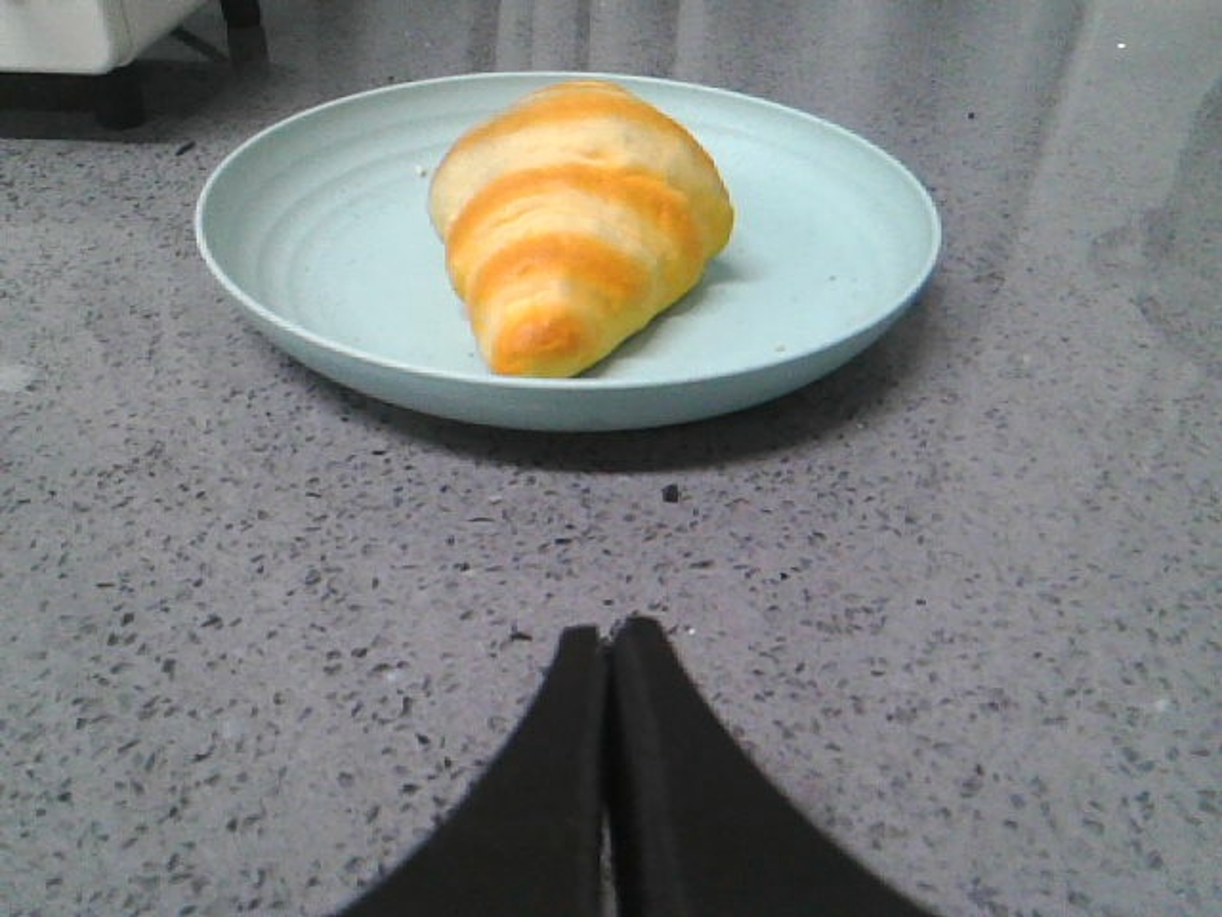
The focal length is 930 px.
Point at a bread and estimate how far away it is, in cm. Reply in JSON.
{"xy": [579, 211], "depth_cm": 22.9}
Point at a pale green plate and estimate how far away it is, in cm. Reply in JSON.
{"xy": [312, 218], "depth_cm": 28.5}
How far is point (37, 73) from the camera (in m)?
0.34
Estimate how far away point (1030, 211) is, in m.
0.33
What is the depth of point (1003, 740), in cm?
15.7
